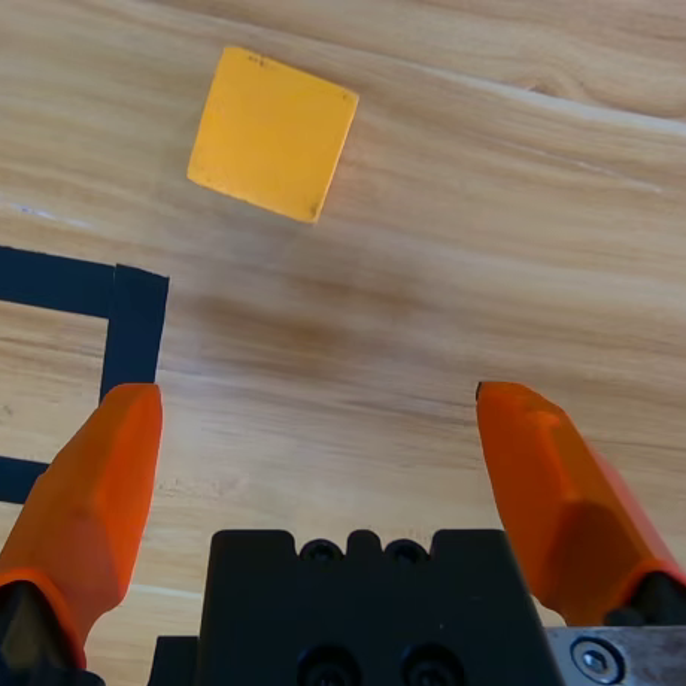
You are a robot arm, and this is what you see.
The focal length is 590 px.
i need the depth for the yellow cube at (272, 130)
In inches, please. 6.5 inches
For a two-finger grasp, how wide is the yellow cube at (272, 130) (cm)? 4.0 centimeters
